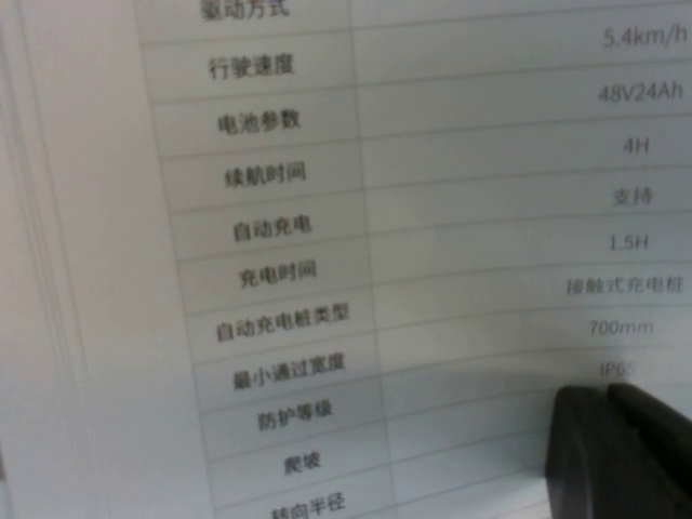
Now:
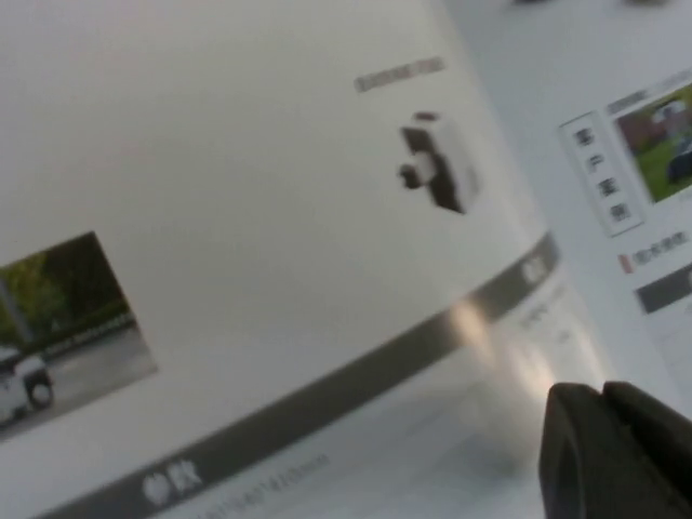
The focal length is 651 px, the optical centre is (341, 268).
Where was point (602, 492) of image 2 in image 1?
on the gripper
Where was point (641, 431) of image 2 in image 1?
on the gripper
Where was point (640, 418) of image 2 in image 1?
on the gripper
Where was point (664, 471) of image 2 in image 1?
on the gripper
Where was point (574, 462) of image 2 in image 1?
on the gripper
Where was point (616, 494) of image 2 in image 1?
on the gripper
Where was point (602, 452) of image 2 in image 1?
on the gripper
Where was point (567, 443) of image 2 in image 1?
on the gripper
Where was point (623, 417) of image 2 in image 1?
on the gripper
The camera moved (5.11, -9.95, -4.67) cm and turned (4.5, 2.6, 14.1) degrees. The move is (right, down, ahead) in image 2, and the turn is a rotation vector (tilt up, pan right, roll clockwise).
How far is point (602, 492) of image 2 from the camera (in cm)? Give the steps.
In image 1: it moves with the camera, so can't triangulate
Depth ≈ 7.9 cm
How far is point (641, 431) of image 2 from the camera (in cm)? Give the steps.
In image 1: it moves with the camera, so can't triangulate
Depth ≈ 9.6 cm
